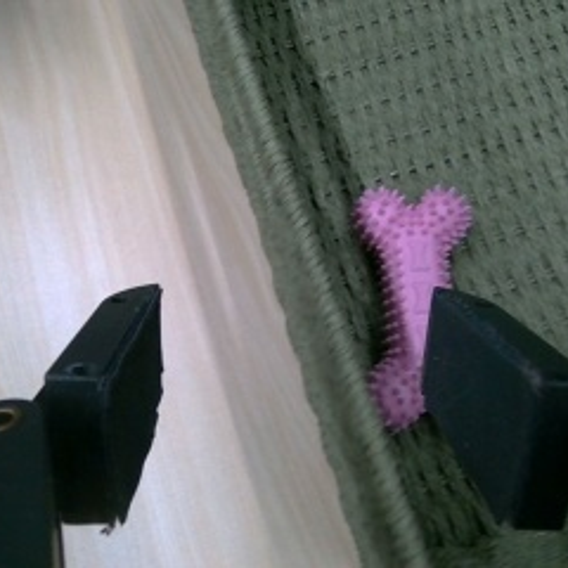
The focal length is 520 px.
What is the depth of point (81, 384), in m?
0.069
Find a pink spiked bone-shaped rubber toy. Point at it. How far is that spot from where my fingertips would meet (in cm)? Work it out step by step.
Where the fingertips would meet: pixel (283, 313), depth ≈ 11.2 cm
Pink spiked bone-shaped rubber toy: pixel (412, 233), depth ≈ 24.2 cm
Forward = object depth - fingertip depth = 24.2 - 11.2 = 13.0 cm
Right of the fingertips ≈ 7.1 cm
Down from the fingertips ≈ -3.0 cm
Total distance = sqrt(forward^2 + right^2 + down^2) = sqrt(13.0^2 + 7.1^2 + (-3.0)^2) = 15.1 cm
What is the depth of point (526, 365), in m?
0.072
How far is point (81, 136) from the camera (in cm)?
31.6
